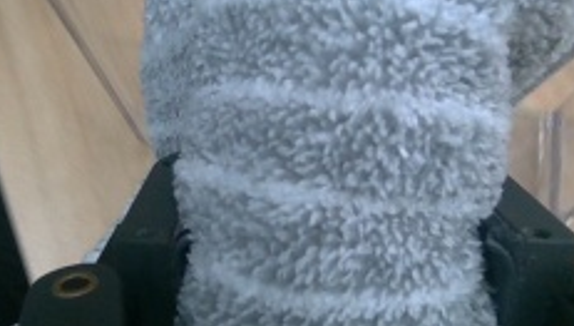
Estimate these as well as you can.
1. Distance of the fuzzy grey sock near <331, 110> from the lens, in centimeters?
6.6 cm
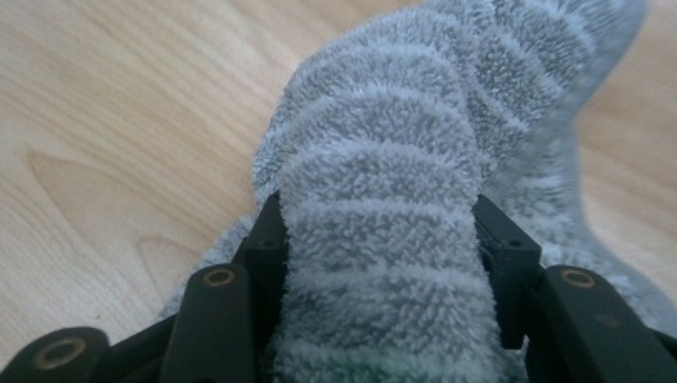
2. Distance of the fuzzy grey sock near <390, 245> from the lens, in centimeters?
6.9 cm
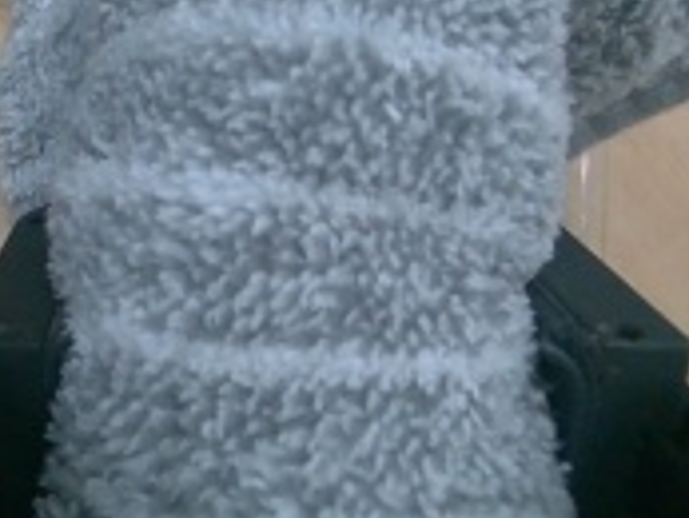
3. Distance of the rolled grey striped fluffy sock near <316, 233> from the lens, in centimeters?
7.2 cm
